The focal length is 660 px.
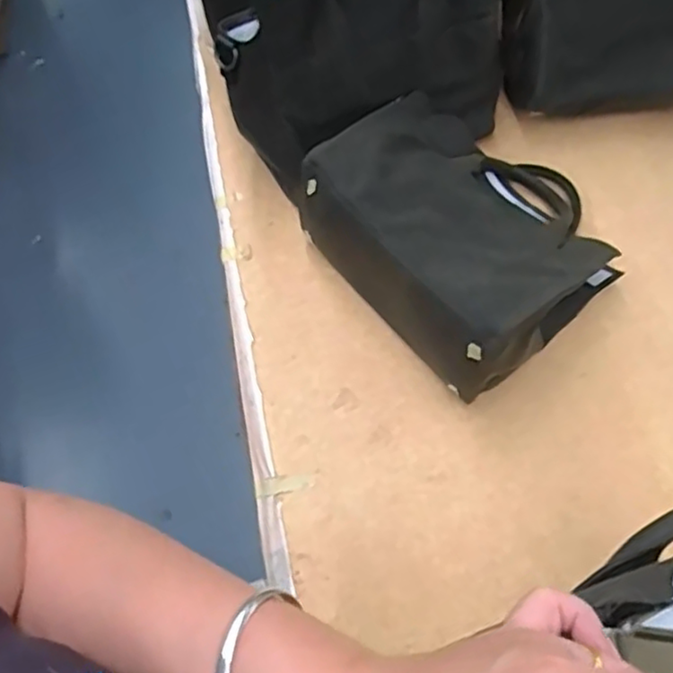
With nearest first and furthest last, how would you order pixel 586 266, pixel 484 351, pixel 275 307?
pixel 484 351
pixel 586 266
pixel 275 307

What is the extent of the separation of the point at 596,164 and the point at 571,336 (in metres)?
0.21

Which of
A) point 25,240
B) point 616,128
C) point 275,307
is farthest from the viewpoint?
point 25,240

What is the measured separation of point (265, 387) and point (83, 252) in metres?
1.18

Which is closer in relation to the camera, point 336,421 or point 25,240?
point 336,421

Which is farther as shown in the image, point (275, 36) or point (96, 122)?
point (96, 122)

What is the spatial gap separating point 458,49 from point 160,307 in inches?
47.71

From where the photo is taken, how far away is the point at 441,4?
601 millimetres

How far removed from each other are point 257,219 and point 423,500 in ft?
1.07

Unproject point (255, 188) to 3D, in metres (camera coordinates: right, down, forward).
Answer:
(-0.085, -0.154, 0.690)

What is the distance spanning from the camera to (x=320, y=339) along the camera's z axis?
0.62 m

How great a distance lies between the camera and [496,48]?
0.65 m

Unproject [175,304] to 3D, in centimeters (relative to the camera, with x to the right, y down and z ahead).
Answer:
(-41.2, -8.2, 169.2)

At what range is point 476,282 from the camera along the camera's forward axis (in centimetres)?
50.7

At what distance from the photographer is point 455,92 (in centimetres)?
66.9

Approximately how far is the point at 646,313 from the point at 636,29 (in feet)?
0.96

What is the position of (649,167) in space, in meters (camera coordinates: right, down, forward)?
(0.333, -0.180, 0.704)

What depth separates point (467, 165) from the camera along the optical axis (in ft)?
2.06

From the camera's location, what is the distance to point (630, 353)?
0.61m

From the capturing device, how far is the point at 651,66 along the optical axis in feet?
2.26

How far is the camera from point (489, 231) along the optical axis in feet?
1.82

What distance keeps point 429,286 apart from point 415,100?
23.7 cm
